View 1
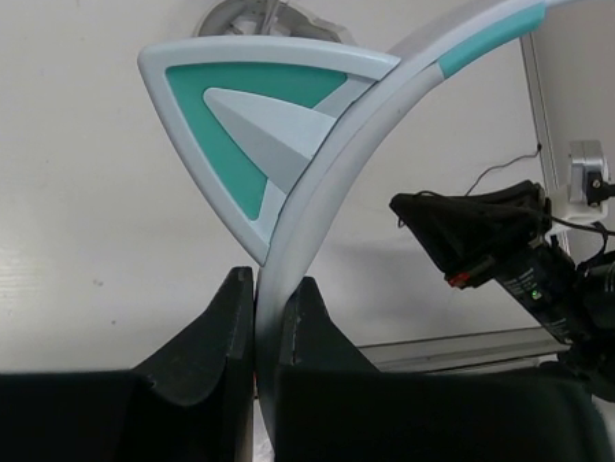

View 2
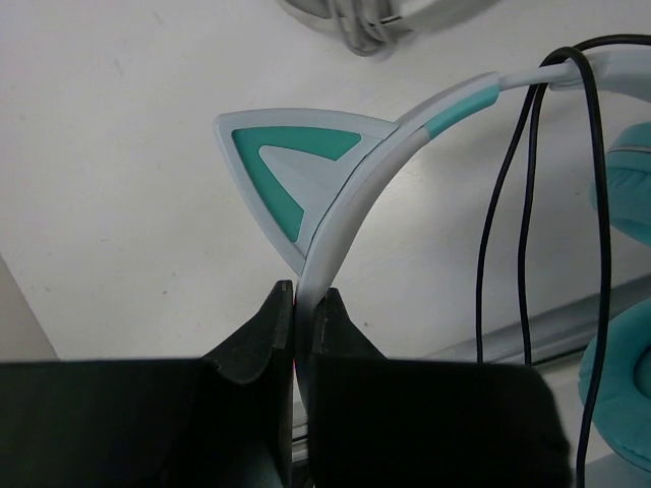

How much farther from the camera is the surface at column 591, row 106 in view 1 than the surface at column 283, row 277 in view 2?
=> 553 millimeters
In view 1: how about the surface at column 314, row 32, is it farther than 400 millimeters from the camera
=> yes
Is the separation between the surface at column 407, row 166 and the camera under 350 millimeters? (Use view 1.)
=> no
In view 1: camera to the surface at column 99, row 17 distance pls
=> 555 millimeters
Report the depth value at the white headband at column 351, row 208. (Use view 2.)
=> 116 millimeters
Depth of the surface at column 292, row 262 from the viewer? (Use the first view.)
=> 121 millimeters
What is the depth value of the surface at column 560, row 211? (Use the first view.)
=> 440 millimeters
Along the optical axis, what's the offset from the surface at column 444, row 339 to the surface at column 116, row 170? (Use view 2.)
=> 81 millimeters
